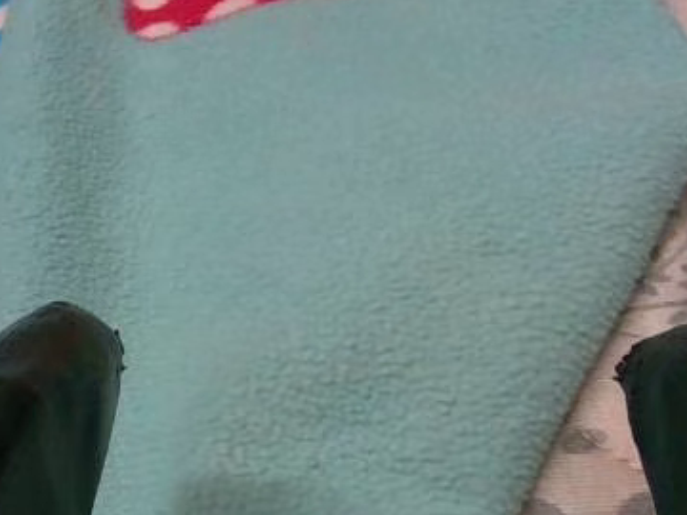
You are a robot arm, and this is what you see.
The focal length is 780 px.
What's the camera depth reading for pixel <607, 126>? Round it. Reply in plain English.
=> Around 19 cm.
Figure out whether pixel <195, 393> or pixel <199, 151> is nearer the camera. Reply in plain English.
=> Pixel <195, 393> sits closer.
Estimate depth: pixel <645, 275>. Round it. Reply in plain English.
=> Estimated at 17 cm.
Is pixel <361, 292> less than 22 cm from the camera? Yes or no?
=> Yes
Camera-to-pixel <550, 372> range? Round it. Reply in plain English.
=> Depth: 15 cm.
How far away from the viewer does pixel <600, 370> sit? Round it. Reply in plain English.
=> The camera is 16 cm from pixel <600, 370>.
